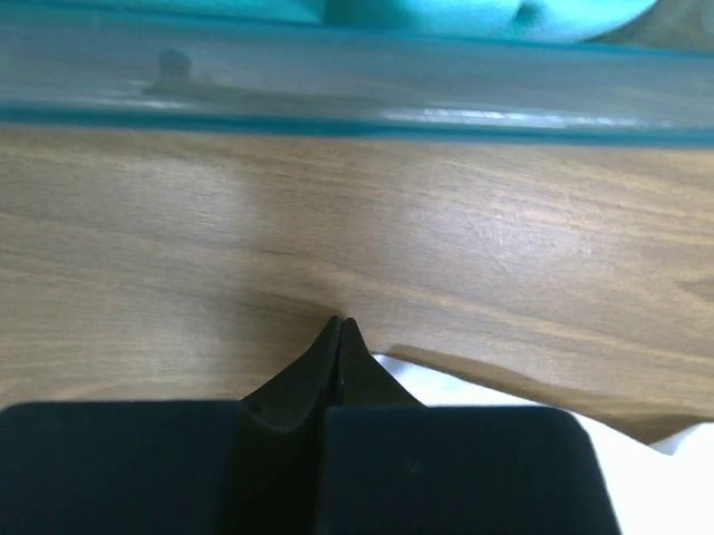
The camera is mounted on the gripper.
- Between the spot at (74, 369) and the spot at (153, 193), what's the distance? Give it in inches.
- 2.5 inches.
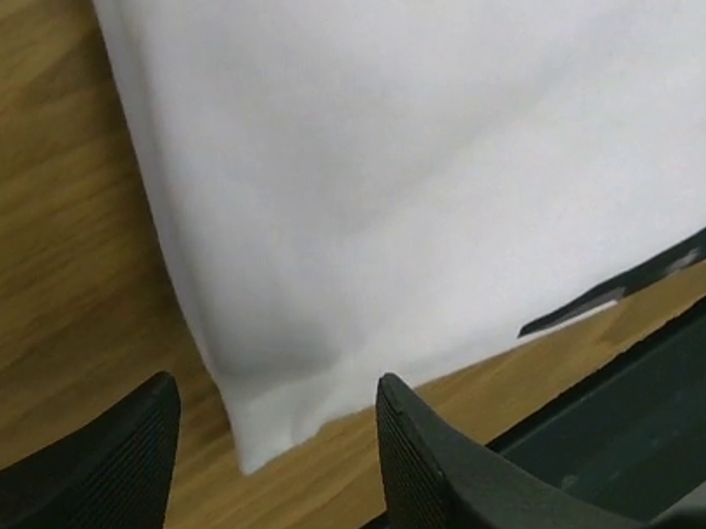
- Between the spot at (207, 336) and the spot at (331, 500), what's the distance? Give it in inches.
- 3.9 inches.
